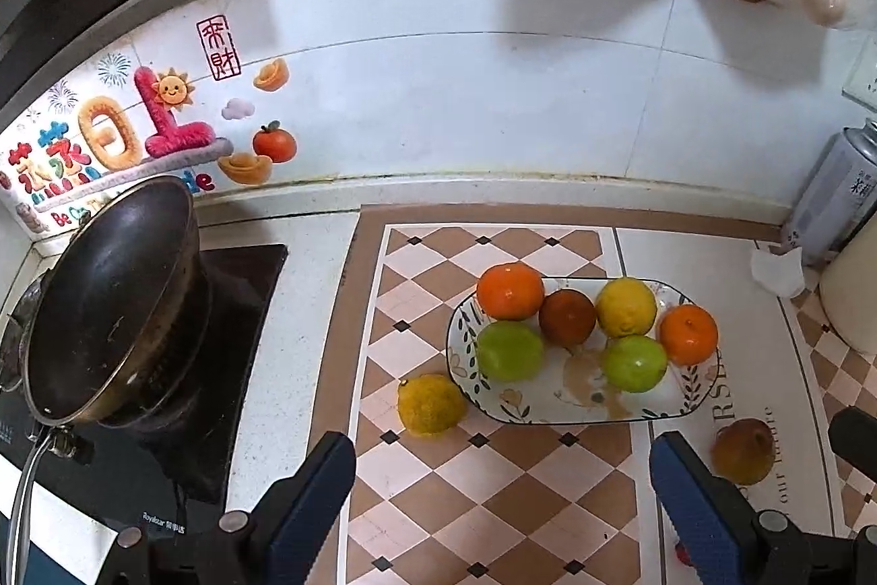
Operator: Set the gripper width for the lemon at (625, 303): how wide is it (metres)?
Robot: 0.060
